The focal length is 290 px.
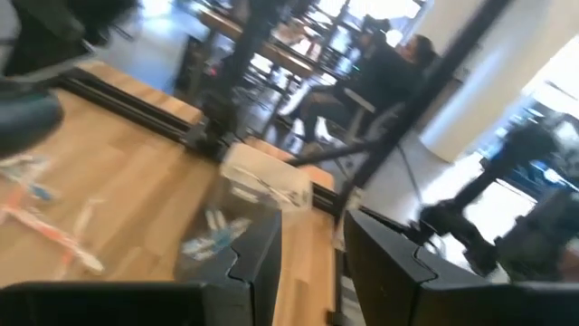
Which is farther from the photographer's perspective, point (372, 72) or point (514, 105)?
point (514, 105)

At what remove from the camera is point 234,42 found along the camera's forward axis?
59.4 cm

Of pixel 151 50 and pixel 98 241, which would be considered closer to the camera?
pixel 98 241

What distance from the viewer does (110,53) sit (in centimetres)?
250.8

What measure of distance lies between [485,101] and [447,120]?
532 millimetres

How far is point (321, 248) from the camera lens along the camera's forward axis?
652 millimetres

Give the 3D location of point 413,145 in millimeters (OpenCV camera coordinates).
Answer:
(1882, -314, 4487)

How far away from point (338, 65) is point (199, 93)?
43.38 inches

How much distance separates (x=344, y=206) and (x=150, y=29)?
3457mm

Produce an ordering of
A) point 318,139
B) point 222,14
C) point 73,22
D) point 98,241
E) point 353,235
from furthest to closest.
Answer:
point 318,139 > point 222,14 > point 98,241 > point 73,22 > point 353,235

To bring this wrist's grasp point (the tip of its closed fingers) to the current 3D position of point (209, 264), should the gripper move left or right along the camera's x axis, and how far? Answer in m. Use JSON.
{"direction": "left", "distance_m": 0.028}

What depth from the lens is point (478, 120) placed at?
408.2 centimetres

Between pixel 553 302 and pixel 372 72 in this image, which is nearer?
pixel 553 302

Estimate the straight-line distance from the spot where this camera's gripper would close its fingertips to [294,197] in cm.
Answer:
58.4

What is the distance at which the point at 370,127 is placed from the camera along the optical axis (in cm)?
229.1

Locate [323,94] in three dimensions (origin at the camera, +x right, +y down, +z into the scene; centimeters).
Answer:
(25.7, -57.0, 234.8)

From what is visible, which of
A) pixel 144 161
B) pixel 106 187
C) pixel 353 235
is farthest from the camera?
pixel 144 161

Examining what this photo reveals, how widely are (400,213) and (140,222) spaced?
101.31 inches

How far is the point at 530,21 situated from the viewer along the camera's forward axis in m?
3.580

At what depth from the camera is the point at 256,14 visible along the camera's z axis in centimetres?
55.6

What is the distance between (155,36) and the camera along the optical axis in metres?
3.178

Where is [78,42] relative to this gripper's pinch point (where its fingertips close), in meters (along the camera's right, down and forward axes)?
(-0.210, -0.135, 0.163)

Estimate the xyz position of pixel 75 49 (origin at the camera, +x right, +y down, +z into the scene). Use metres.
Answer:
(-0.209, -0.113, 0.281)

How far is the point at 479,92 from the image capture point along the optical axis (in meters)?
4.020

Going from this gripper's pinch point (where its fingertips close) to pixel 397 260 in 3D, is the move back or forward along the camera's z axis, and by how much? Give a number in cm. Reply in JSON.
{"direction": "back", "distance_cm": 4.3}

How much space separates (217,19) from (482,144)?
4.091 m

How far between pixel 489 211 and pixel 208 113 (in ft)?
12.901
